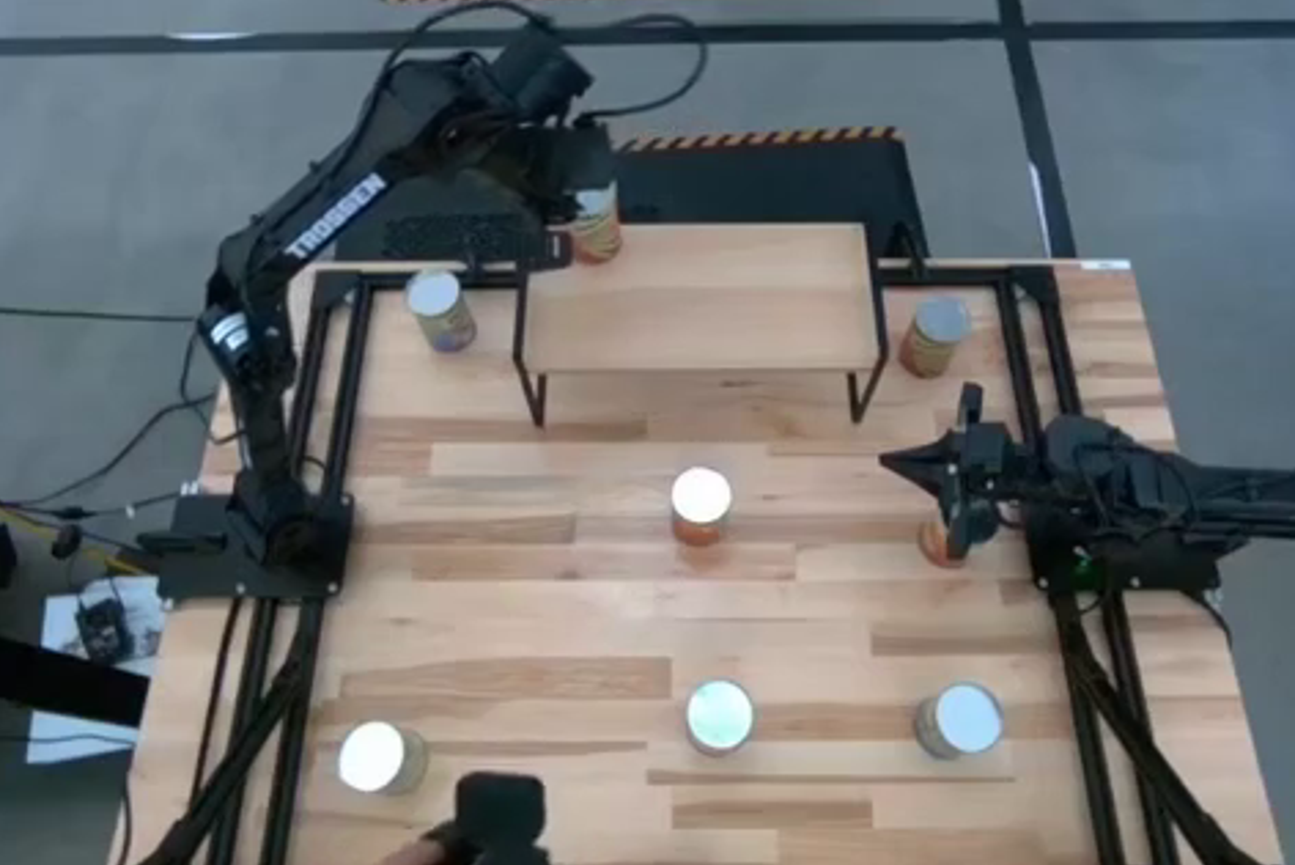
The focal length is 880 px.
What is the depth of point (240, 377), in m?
0.709
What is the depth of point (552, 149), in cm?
78.2
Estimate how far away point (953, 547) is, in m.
0.854
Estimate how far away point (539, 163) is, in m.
0.772
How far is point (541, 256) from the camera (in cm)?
81.1
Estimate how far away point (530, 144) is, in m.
0.764
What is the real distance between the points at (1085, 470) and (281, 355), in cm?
70.2
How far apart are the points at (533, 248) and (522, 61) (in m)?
0.176
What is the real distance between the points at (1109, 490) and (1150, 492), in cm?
4.8
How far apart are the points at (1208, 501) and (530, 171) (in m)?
0.707
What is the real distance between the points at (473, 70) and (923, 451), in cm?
57.1
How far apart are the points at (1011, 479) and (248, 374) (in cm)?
67.8
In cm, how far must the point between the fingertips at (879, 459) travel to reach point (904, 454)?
2.7
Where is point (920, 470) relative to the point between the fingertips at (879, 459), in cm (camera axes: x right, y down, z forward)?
3.6, 1.0, -2.8
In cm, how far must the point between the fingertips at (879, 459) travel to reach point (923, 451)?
4.7
